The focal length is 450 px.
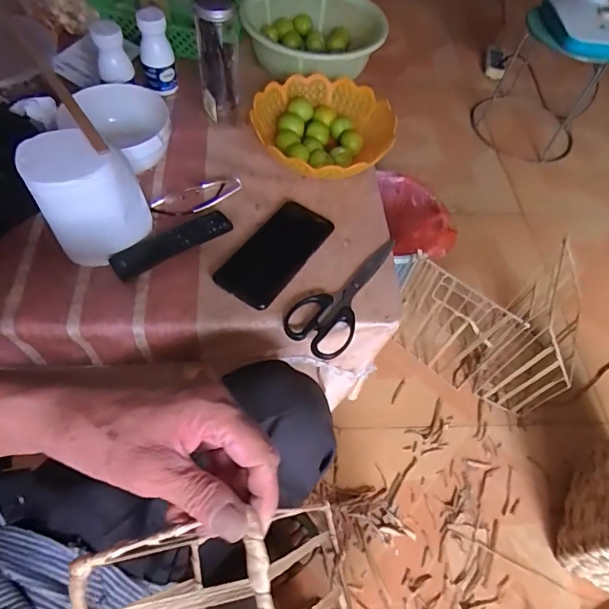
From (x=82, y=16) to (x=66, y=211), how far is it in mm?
501

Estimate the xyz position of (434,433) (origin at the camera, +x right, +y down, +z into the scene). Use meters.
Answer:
(0.259, 0.258, 0.907)

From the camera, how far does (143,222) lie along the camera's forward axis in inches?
20.27

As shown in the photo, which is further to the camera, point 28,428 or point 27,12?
point 27,12

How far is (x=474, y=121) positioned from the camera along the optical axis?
1.416m

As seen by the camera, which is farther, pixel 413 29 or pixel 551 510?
pixel 413 29

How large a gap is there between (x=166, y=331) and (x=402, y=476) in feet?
1.861

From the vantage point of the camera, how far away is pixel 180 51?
0.747 meters

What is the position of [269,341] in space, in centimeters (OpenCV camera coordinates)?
(-4.2, 4.3, 53.6)

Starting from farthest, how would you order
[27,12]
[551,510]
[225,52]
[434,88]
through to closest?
[434,88], [551,510], [27,12], [225,52]

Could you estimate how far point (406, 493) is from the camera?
2.749ft

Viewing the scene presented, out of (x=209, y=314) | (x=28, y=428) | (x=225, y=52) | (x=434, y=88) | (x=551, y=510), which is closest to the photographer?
(x=28, y=428)

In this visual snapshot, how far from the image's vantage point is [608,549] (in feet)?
2.242

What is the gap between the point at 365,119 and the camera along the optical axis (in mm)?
671

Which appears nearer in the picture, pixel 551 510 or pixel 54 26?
pixel 54 26

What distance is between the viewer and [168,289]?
52.1 centimetres

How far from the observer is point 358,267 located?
56.3 centimetres

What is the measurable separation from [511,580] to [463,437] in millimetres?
249

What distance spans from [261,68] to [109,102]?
0.320 meters

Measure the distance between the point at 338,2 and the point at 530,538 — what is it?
3.369 feet

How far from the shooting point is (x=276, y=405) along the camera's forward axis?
1.342 ft

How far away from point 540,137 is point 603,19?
1.011 ft

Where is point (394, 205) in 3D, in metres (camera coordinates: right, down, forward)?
(0.202, -0.221, 1.018)
